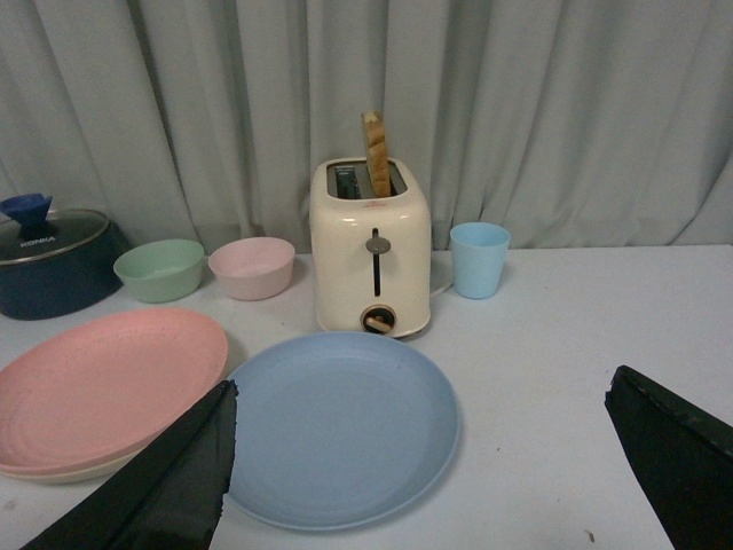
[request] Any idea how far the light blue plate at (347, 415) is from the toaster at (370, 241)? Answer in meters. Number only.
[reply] 0.168
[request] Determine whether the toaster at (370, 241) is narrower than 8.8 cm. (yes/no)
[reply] No.
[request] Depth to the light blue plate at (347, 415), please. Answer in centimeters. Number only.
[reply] 42.9
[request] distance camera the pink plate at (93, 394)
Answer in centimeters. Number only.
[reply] 46.1
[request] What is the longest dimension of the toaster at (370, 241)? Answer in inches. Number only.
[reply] 7.4
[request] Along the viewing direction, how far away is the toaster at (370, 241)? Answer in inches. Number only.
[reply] 17.6
